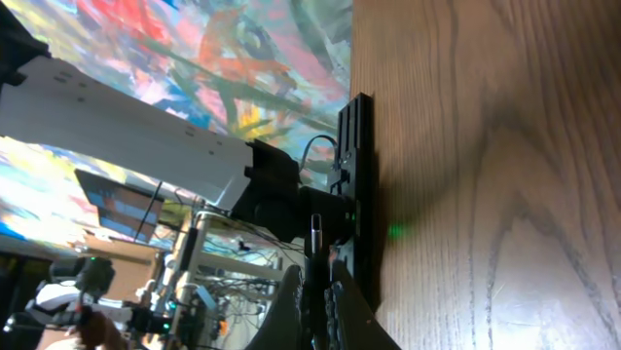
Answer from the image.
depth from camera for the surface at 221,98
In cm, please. About 112.0 cm from the camera.
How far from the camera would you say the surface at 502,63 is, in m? 0.290 m.
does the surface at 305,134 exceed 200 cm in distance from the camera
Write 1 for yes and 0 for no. 0
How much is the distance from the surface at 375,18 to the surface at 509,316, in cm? My estimate is 51.0 cm.
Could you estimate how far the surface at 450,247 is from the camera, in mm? Roughly 281 mm from the viewpoint.
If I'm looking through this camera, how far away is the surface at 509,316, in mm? 220 mm, roughly.
